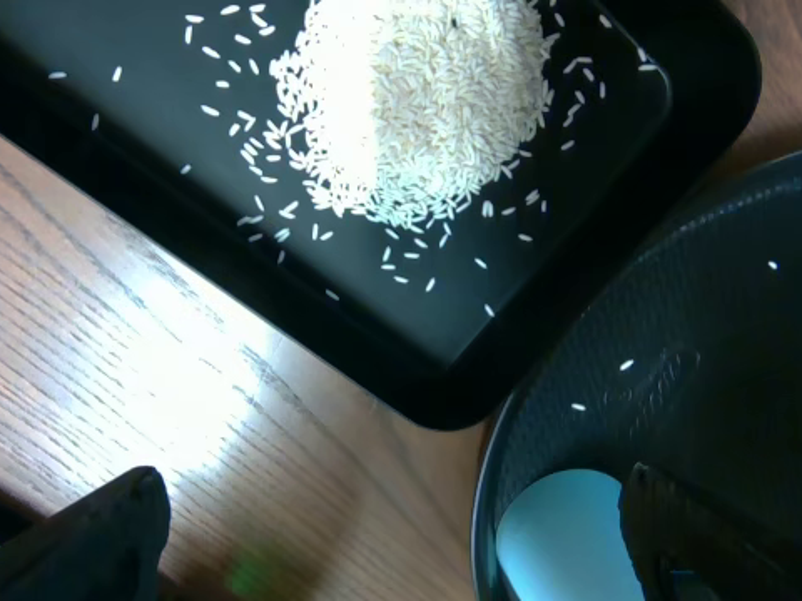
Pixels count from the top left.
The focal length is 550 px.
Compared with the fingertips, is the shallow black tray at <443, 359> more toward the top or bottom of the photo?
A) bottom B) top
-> B
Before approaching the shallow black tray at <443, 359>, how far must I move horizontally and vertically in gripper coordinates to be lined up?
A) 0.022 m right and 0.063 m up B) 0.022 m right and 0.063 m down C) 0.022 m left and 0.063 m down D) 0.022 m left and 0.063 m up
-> B
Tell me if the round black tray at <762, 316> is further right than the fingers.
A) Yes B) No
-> A
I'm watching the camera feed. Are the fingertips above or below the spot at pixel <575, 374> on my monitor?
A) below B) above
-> A
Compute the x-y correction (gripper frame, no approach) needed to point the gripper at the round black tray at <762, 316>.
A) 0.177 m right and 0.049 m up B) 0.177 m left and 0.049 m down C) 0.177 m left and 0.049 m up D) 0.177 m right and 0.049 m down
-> D
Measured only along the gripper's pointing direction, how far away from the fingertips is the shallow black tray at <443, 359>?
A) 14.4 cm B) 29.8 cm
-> A
